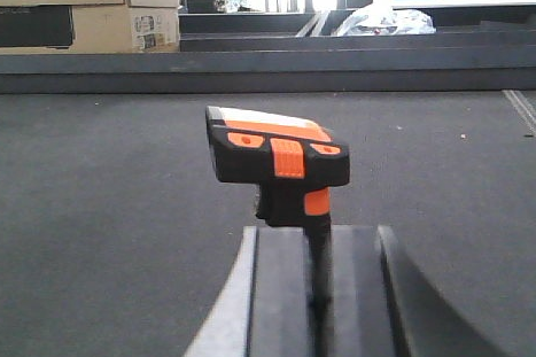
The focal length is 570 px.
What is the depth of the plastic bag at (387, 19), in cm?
177.0
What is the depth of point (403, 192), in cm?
65.2
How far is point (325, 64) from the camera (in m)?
1.009
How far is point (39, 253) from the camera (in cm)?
57.5
